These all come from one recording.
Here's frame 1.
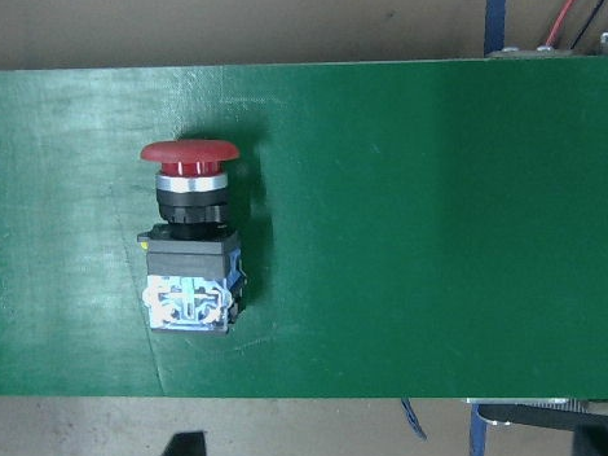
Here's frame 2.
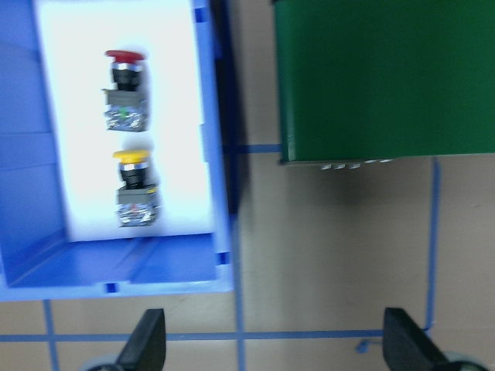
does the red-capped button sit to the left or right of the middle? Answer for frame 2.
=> Left.
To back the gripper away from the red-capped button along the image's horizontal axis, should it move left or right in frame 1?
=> Right.
